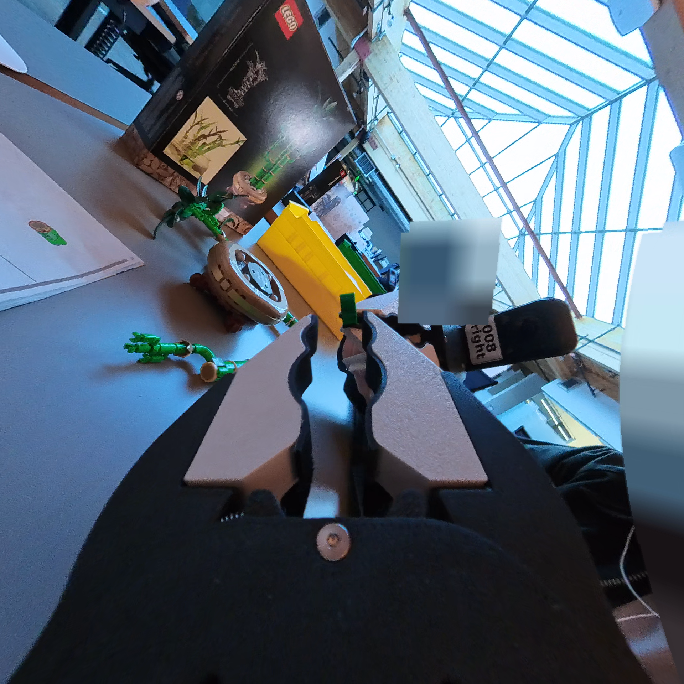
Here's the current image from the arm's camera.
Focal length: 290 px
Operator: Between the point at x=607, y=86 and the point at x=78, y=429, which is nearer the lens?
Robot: point at x=78, y=429
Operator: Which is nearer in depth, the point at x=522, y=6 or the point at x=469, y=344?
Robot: point at x=469, y=344
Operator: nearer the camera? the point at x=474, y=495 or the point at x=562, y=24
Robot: point at x=474, y=495
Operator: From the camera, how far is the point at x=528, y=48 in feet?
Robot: 14.7
